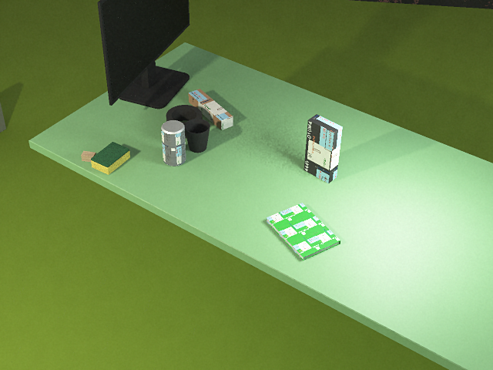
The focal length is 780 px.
Assess if pixel <474, 316> is at a larger distance from the camera than the sponge at <110, 158>. Return a boolean.
false
quick check: pixel <351, 88> or pixel <117, 19> closer to cam?
pixel <117, 19>
Which is nearer to us in this shot, the cup at <197, 134> or pixel <53, 5>?
the cup at <197, 134>
Which is closer to the camera if you compare pixel <344, 171> and pixel <367, 42>?
pixel <344, 171>
What depth does the camera see the can at <173, 142> at (m)?
2.2 metres
Tell me how far into the scene the monitor at <139, 48> sits, measured from the camera. (in m)
2.4 metres
